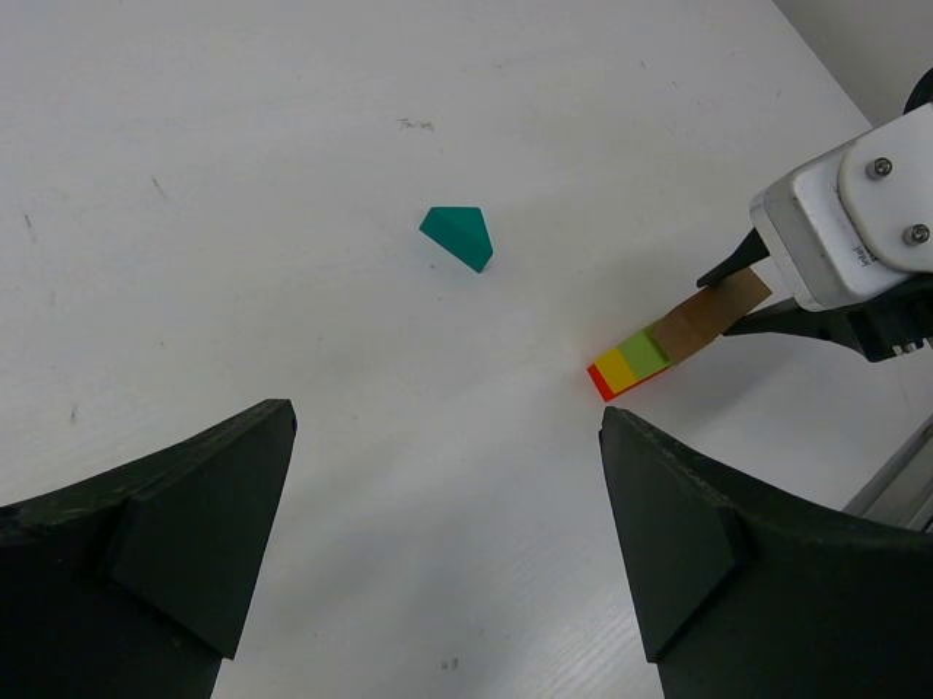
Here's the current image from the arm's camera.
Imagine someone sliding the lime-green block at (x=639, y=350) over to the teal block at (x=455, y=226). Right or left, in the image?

Left

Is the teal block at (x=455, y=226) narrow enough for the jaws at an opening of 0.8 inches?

No

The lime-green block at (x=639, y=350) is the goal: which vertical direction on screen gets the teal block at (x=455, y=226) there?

Down

